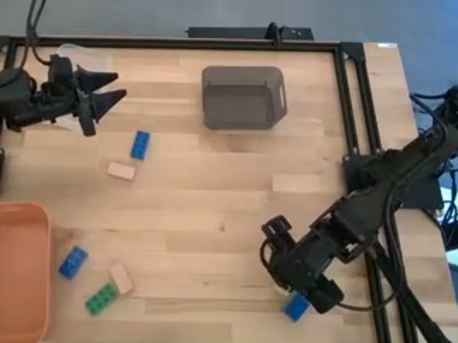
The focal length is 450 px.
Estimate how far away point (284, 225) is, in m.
0.87
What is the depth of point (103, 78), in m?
0.86
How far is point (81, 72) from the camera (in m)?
0.84
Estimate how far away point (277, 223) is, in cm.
86.5
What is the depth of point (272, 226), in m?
0.86
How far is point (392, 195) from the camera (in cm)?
68.2
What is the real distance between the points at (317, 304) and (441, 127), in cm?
36.8
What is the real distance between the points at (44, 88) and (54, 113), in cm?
5.0
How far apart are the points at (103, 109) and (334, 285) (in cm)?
52.4
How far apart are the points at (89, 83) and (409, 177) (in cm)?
56.7
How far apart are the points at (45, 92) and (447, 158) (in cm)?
64.8
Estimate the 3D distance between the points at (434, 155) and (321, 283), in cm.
31.0
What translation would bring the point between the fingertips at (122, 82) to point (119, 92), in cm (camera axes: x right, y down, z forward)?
-0.2, 2.0, -3.2
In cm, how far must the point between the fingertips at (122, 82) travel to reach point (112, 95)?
4.8
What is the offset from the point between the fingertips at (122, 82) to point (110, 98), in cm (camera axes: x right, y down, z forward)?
-1.7, 3.1, -3.7
